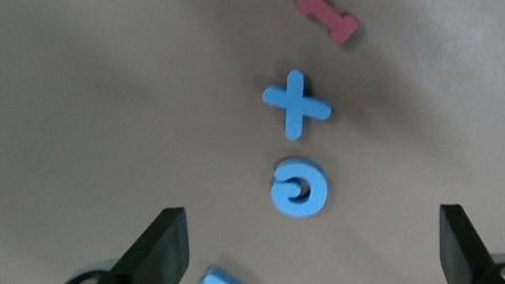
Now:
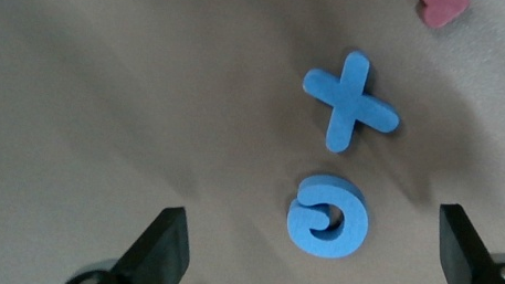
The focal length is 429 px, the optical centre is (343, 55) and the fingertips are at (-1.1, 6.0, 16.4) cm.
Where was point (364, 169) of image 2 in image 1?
[316, 147]
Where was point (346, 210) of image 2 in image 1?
[309, 179]
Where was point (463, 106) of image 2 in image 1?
[375, 91]
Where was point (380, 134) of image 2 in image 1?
[321, 121]
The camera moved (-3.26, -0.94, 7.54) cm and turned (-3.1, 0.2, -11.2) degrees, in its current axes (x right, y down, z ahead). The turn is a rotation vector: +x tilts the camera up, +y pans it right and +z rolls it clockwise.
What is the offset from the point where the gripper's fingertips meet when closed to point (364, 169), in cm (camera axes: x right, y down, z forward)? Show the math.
Match in image 1: (316, 147)
Lens distortion: small
Corrected for the turn = (316, 147) rotated by (3.1, -0.2, 11.2) degrees = (300, 116)
Shift in x = 300 - 364 = -64 px
Pixels from centre = 300 - 343 = -43 px
Depth = (focal length × move right - pixels from centre × move ahead) / shift = (429 × (-3.26) - (-43) × 7.54) / (-64) = (-1398.54 - (-324.22)) / (-64) = -1074.32 / (-64) = 16.8 cm
Right of the camera = (x - centre x) × depth / focal length = (364 - 343) × 16.8 / 429 = 0.8 cm
Down from the camera = (y - centre y) × depth / focal length = (169 - 55) × 16.8 / 429 = 4.5 cm
Offset = (right, down, depth) - fingertips = (0.8, 4.5, 16.8) - (-1.1, 6.0, 16.4) = (1.9, -1.5, 0.4) cm
Between the fingers? maybe
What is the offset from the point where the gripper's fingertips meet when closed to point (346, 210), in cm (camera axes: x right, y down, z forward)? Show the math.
Match in image 1: (309, 179)
Lens distortion: small
Corrected for the turn = (309, 179) rotated by (3.1, -0.2, 11.2) degrees = (287, 145)
Shift in y = 145 - 210 = -65 px
Pixels from centre = 145 - 55 = 90 px
Depth = (focal length × move down - pixels from centre × move ahead) / shift = (429 × (-0.94) - 90 × 7.54) / (-65) = (-403.26 - 678.6) / (-65) = -1081.86 / (-65) = 16.6 cm
Right of the camera = (x - centre x) × depth / focal length = (346 - 343) × 16.6 / 429 = 0.1 cm
Down from the camera = (y - centre y) × depth / focal length = (210 - 55) × 16.6 / 429 = 6.0 cm
Offset = (right, down, depth) - fingertips = (0.1, 6.0, 16.6) - (-1.1, 6.0, 16.4) = (1.2, 0.0, 0.2) cm
Between the fingers? yes
